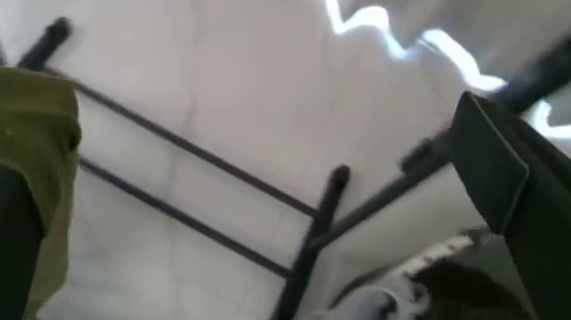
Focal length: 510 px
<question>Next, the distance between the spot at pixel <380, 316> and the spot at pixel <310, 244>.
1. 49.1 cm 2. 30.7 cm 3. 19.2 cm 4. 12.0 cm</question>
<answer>1</answer>
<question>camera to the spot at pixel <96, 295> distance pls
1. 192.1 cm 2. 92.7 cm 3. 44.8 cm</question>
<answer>2</answer>
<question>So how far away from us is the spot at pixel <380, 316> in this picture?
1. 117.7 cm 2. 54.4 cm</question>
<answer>2</answer>
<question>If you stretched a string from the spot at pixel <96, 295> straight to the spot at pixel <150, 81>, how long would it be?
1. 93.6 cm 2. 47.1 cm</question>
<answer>2</answer>
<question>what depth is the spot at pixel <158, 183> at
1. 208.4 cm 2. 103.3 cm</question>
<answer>2</answer>
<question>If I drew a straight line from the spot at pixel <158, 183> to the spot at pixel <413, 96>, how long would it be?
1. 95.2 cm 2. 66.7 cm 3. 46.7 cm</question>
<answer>2</answer>
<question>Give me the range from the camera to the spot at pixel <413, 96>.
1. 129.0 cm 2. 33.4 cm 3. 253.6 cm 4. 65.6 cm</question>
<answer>1</answer>
